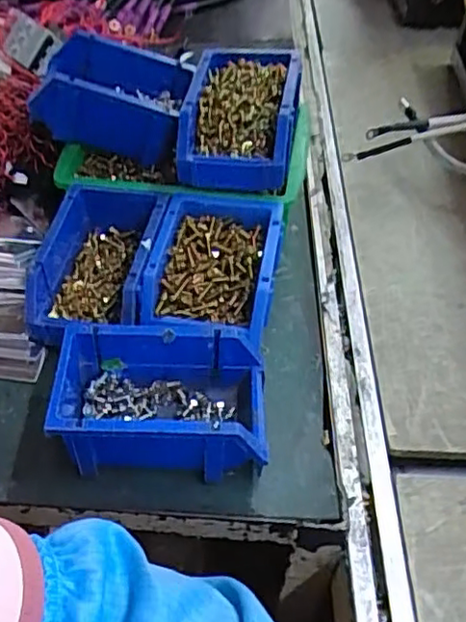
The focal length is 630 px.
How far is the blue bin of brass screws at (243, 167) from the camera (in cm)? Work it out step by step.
Edges: (240, 49), (240, 192)
Real size: about 14.5 cm
Size in the image = 192 - 49 = 143 px
Depth = focal length * real size / size in the image = 630 * 14.5 / 143 = 63.9 cm
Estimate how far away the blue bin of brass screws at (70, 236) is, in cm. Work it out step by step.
Edges: (101, 186), (57, 346)
Real size: about 15.8 cm
Size in the image = sqrt((101 - 57)^2 + (346 - 186)^2) = 166 px
Depth = focal length * real size / size in the image = 630 * 15.8 / 166 = 60.0 cm
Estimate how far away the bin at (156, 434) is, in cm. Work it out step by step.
Edges: (48, 402), (264, 402)
Real size: about 17.4 cm
Size in the image = 264 - 48 = 216 px
Depth = focal length * real size / size in the image = 630 * 17.4 / 216 = 50.8 cm
